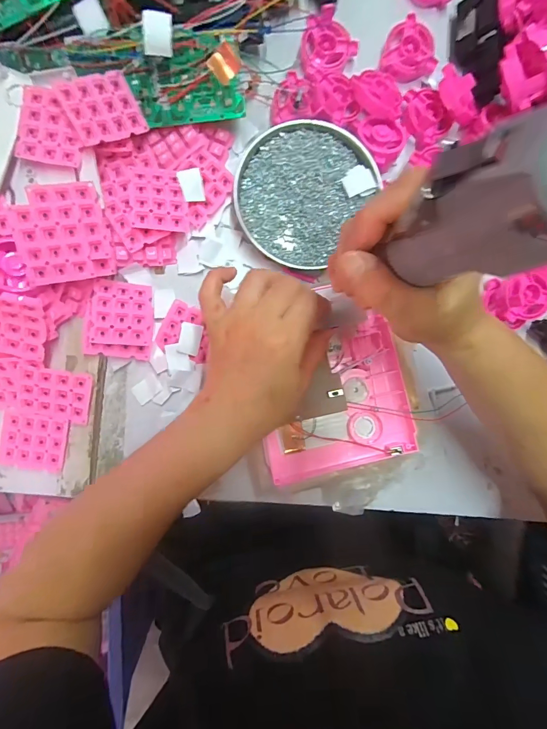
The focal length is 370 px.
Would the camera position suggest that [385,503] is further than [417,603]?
Yes

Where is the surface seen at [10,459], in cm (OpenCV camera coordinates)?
(-24.1, 8.7, 33.8)

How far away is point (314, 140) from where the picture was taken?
348 mm

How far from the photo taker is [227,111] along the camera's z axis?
333mm

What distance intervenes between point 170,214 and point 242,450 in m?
0.22

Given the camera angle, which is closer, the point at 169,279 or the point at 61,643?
the point at 61,643

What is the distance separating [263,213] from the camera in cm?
35.7

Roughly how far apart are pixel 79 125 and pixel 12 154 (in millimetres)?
61

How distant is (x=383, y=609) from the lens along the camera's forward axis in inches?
9.25

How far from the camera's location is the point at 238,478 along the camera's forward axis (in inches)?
14.69

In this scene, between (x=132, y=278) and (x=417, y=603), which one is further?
(x=132, y=278)

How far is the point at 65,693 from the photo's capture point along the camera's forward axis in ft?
0.78

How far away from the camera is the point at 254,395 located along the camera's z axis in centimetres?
25.5

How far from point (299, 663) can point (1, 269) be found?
14.00 inches

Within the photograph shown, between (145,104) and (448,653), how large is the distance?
0.47m

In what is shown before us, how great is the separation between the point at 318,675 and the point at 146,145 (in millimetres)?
432

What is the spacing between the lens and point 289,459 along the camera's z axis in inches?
13.08

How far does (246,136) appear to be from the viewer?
360 mm

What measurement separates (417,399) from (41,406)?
34.1 cm

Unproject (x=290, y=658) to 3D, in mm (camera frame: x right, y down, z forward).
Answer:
(10, 176, 221)

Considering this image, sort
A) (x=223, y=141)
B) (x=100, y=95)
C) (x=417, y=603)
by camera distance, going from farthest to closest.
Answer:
(x=223, y=141) → (x=100, y=95) → (x=417, y=603)

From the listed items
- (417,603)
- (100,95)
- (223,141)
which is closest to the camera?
(417,603)

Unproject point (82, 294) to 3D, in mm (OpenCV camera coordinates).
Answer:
(-175, -64, 336)
